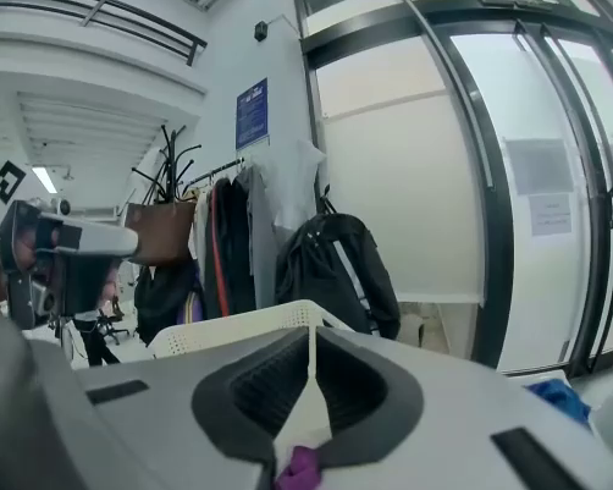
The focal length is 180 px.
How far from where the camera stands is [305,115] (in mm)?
1074

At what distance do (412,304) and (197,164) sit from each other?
1976 millimetres

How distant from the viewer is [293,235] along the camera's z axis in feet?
2.424

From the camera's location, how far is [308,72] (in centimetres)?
107.9

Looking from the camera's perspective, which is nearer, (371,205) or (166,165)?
(166,165)

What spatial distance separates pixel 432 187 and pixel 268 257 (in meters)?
0.929

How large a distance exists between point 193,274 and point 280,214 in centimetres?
47.4

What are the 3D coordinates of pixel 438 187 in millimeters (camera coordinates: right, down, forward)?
(721, -309, 848)

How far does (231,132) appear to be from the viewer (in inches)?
44.56

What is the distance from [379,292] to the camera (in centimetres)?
55.3

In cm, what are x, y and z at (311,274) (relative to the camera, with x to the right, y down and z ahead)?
(1.7, 8.9, 55.6)

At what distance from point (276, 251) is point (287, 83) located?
106.6 centimetres

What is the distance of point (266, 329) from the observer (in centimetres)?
42.3

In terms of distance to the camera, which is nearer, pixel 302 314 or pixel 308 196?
pixel 302 314

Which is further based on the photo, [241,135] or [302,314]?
[241,135]

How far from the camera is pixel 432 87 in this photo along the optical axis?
772 millimetres

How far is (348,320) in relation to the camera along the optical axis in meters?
0.495

